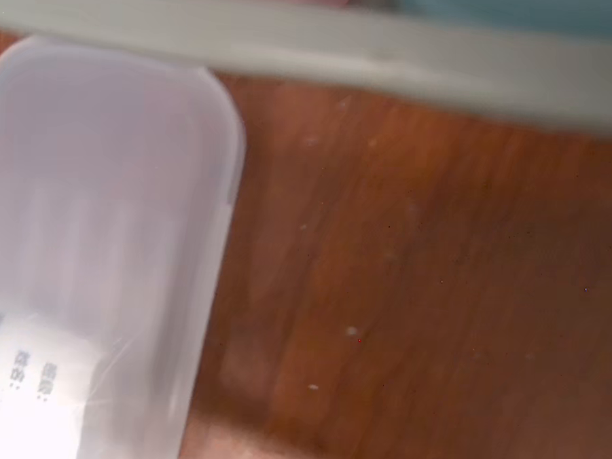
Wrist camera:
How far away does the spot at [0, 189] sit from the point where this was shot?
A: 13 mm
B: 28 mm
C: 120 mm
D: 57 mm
C

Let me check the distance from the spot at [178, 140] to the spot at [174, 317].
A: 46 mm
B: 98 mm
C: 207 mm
A

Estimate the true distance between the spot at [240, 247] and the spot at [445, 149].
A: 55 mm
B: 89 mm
A

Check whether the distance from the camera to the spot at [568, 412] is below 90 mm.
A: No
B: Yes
A

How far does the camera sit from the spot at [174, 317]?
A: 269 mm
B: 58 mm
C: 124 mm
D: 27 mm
C

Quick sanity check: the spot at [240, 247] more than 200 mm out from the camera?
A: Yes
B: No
B

